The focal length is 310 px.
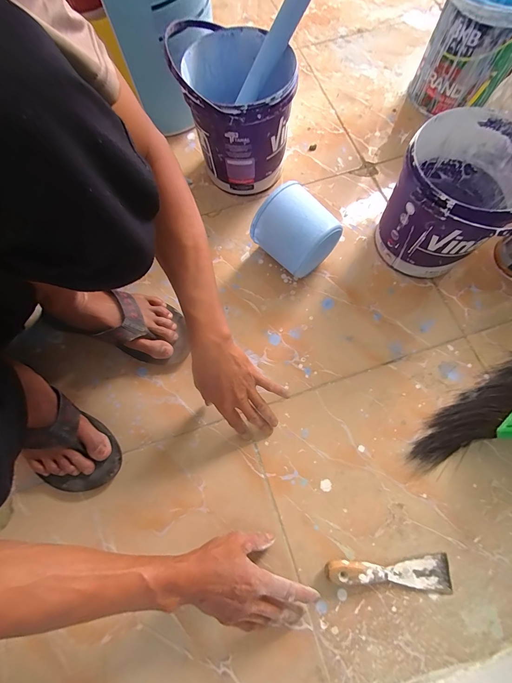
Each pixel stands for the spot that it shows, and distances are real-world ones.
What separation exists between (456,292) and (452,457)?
28.7cm

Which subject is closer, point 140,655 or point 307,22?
point 140,655

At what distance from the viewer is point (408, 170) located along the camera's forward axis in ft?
1.421

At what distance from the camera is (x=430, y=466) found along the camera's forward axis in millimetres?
472

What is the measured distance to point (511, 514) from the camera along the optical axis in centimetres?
45.2

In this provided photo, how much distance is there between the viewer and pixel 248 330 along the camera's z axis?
0.552 m

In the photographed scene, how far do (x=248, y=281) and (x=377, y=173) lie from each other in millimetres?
366

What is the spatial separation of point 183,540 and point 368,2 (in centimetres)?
132.4

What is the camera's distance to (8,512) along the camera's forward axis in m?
0.468

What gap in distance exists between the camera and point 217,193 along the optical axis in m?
0.661

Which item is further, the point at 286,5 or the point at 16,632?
the point at 286,5

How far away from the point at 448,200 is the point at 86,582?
0.613 meters

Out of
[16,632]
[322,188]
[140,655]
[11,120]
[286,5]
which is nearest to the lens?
[11,120]

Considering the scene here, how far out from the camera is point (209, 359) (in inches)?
15.65

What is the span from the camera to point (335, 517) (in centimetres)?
45.7

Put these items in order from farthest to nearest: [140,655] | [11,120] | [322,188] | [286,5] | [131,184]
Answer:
[322,188] → [286,5] → [140,655] → [131,184] → [11,120]

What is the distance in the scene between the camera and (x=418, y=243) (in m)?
0.493

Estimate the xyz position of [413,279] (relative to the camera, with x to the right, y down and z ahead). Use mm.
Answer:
(292, -116, 574)

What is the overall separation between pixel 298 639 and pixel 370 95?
3.403 feet

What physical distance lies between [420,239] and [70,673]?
0.784m

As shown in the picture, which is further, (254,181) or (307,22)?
(307,22)

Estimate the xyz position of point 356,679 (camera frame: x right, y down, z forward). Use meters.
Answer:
(0.129, 0.434, 0.398)

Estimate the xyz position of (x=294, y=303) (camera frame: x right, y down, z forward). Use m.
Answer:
(0.071, -0.071, 0.570)
